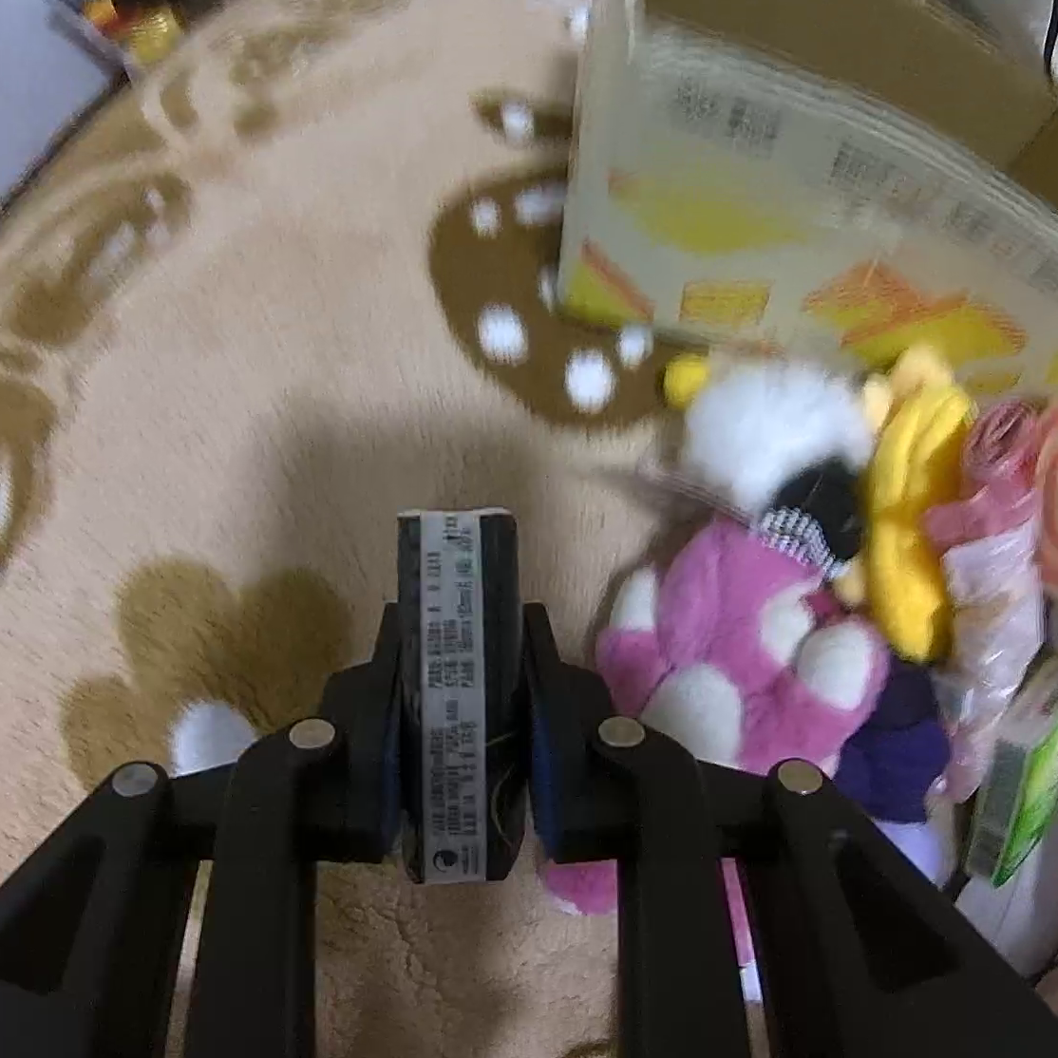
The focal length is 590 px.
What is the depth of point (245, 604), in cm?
15.9
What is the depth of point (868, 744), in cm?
11.5
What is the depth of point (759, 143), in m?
0.10
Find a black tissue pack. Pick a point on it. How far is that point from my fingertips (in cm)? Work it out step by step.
Where the fingertips would meet: pixel (464, 624), depth ~ 13.1 cm
Black tissue pack: pixel (461, 611), depth ~ 8.3 cm
Ahead = object depth - fingertip depth = 8.3 - 13.1 = -4.8 cm
Right of the fingertips ~ 0.0 cm
Down from the fingertips ~ -1.5 cm
Straight-line distance = sqrt(ahead**2 + right**2 + down**2) = sqrt((-4.8)**2 + 0.0**2 + (-1.5)**2) = 5.0 cm
